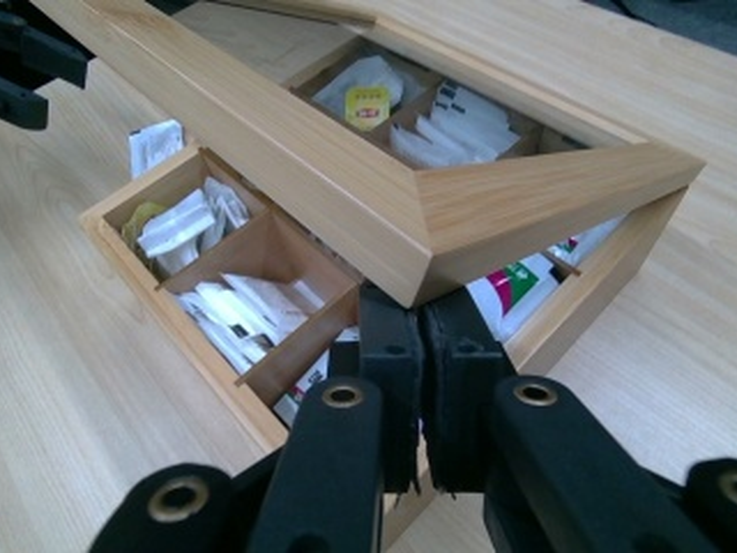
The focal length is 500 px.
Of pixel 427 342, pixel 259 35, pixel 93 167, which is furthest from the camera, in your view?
pixel 259 35

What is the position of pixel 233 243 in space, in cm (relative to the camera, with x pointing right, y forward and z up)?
(-6.9, 25.8, 1.7)

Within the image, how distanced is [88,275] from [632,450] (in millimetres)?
353

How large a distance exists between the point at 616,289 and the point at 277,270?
0.19 metres

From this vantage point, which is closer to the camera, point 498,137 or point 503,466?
point 503,466

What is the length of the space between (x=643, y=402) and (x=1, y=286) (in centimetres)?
41.8

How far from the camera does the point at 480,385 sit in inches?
2.99

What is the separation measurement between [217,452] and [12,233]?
0.834ft

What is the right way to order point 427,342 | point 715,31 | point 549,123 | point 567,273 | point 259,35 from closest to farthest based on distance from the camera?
1. point 427,342
2. point 567,273
3. point 549,123
4. point 259,35
5. point 715,31

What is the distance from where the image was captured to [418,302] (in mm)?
92

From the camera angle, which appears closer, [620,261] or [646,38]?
[620,261]

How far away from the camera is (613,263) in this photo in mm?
225

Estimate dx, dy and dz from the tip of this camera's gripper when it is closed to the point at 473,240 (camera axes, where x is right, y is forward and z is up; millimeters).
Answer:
(10, -21, 13)

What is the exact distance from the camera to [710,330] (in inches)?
11.01

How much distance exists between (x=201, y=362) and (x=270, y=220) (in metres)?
0.09

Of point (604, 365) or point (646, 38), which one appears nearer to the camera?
point (604, 365)

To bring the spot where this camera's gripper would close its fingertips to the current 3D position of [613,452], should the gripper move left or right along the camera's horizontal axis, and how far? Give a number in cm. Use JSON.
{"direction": "right", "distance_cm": 2.0}

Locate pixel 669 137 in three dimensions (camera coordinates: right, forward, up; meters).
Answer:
(0.219, 0.363, 0.102)

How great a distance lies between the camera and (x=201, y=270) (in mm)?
253

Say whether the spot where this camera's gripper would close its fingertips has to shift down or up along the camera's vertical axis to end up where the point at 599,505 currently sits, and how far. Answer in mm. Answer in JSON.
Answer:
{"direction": "down", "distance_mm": 17}

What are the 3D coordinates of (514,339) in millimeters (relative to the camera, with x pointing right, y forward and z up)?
(61, 210, -27)

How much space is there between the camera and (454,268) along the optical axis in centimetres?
9.2

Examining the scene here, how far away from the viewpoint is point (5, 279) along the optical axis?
1.163 feet

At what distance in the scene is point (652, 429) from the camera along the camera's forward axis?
0.833 ft

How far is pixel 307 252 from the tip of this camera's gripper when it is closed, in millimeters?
155

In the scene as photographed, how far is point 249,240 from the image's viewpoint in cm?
26.3
